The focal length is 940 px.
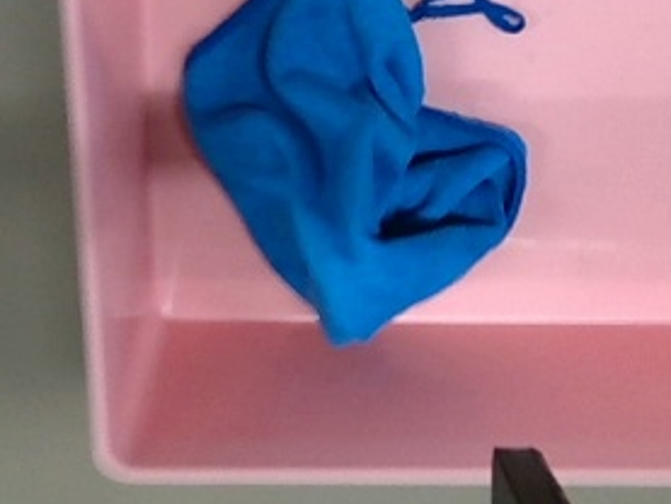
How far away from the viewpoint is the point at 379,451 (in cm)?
39.6

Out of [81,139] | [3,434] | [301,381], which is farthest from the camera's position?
[3,434]

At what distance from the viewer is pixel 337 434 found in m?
0.403

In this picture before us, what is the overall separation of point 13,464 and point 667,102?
0.370 m

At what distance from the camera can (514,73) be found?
410mm

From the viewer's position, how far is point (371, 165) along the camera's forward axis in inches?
14.53

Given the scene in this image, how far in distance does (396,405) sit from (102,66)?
7.66 inches

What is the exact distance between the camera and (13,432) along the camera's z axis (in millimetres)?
488

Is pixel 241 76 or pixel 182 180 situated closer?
pixel 241 76

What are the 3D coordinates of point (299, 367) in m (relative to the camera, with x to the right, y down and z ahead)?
(-0.017, 0.051, 0.437)

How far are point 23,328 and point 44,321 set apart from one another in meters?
0.012

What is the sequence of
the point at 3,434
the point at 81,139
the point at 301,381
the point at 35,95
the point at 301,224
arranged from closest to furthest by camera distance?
the point at 81,139 → the point at 301,224 → the point at 35,95 → the point at 301,381 → the point at 3,434

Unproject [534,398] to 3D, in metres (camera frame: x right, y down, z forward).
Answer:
(0.086, 0.063, 0.429)

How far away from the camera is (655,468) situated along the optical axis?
39.7 cm

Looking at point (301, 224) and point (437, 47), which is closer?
point (301, 224)

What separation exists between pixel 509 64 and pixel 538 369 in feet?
0.460

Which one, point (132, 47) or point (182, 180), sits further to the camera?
point (182, 180)

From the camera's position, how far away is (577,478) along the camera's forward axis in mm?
394

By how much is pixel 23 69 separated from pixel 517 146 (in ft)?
0.716

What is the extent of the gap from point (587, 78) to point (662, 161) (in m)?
0.055

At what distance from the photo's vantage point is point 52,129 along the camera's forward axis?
410 millimetres

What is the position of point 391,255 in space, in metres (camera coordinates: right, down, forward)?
(0.021, 0.000, 0.377)

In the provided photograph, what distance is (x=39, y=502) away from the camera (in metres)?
0.510
